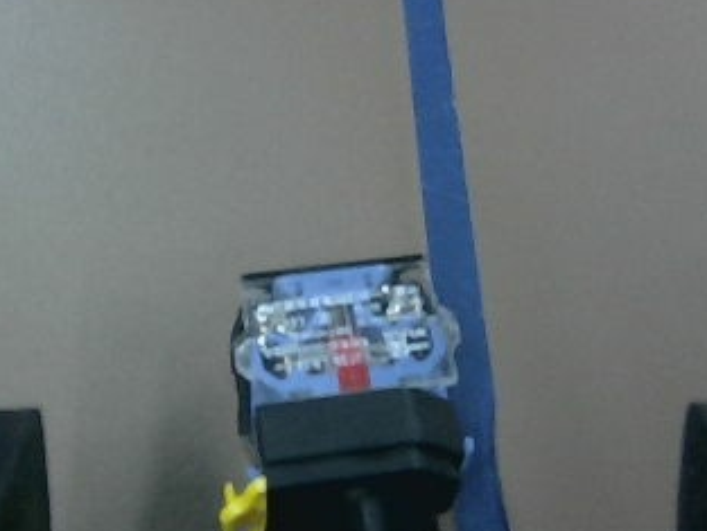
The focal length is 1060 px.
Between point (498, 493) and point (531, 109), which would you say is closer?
point (498, 493)

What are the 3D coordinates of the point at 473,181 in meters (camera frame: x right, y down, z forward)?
(0.025, -0.018, 0.227)

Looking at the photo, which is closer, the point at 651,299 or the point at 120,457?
the point at 120,457

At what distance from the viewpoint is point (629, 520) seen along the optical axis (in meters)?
0.192

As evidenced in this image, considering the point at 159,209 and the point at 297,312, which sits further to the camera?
the point at 159,209

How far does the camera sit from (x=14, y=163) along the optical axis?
220mm

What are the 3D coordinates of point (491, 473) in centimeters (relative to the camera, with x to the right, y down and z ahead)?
(2.4, 3.7, 19.5)

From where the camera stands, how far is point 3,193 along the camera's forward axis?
21.6 centimetres

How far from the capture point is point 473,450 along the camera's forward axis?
19.7cm

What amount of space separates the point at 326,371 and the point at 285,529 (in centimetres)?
2.5

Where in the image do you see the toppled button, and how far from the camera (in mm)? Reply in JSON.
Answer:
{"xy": [353, 425], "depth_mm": 164}

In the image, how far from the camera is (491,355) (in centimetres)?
20.7

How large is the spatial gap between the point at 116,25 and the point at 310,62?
47 mm

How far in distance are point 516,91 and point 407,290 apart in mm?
81

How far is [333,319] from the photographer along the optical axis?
0.574 feet

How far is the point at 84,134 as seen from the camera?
0.226 metres

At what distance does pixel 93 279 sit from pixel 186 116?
4.5 cm

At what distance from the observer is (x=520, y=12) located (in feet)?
0.836
